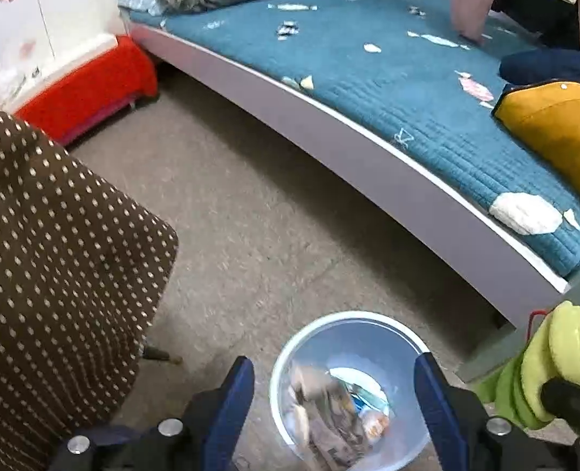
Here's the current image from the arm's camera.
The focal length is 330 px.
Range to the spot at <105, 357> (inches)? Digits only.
9.6

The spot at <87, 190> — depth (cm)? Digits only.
21.4

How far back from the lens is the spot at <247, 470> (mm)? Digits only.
553

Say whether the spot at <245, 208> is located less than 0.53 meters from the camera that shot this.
no

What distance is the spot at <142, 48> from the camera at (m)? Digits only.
1.238

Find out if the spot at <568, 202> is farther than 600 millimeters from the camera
no

